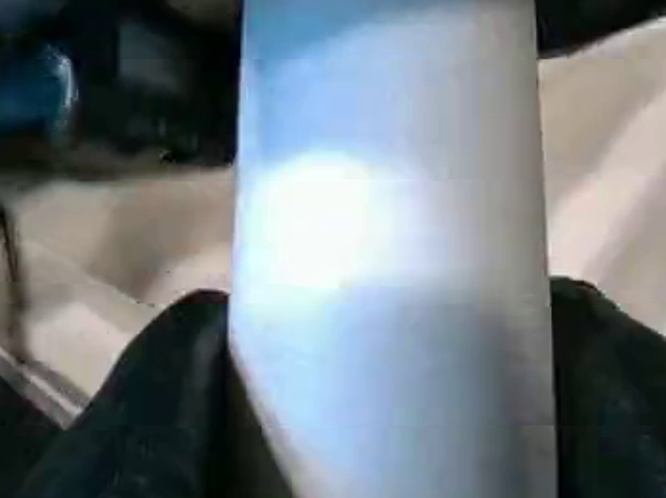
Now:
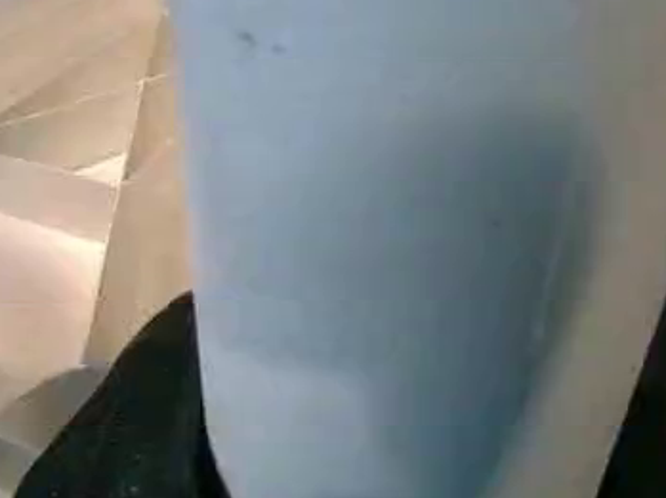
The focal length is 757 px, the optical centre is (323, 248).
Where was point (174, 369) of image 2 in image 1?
on the gripper
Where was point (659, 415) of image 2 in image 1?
on the gripper
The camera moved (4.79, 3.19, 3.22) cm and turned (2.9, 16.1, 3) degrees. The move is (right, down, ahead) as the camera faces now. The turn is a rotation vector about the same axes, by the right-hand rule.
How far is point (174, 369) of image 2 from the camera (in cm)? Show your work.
Match in image 1: it moves with the camera, so can't triangulate
Estimated depth ≈ 7.8 cm
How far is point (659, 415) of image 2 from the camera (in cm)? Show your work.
Match in image 1: it moves with the camera, so can't triangulate
Estimated depth ≈ 7.2 cm
